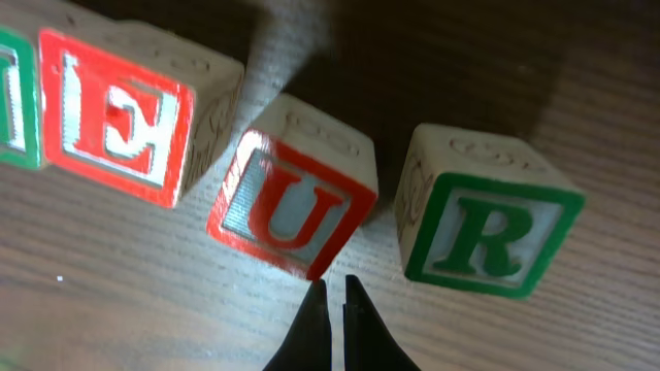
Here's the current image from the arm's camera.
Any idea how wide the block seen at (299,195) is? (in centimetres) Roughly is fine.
3 cm
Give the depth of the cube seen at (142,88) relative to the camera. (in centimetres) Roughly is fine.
6 cm
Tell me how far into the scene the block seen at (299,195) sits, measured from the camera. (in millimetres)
70 mm
